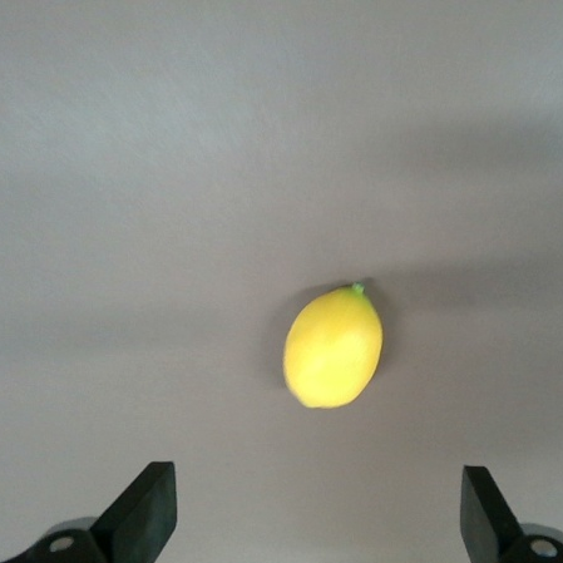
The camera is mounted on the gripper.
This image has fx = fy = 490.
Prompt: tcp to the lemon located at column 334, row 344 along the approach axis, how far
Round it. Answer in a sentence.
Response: Ignoring sideways offset, the lemon located at column 334, row 344 is ahead of the fingertips along the tool axis by 0.15 metres.

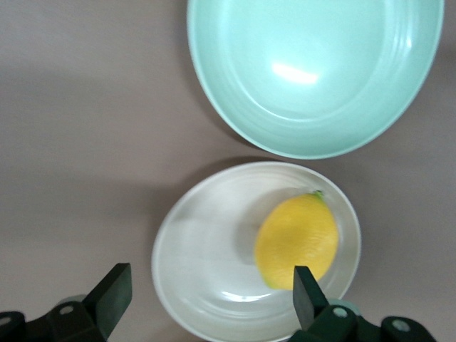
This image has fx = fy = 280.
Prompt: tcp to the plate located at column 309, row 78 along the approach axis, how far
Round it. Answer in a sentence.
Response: Ignoring sideways offset, the plate located at column 309, row 78 is ahead of the fingertips along the tool axis by 0.09 metres.

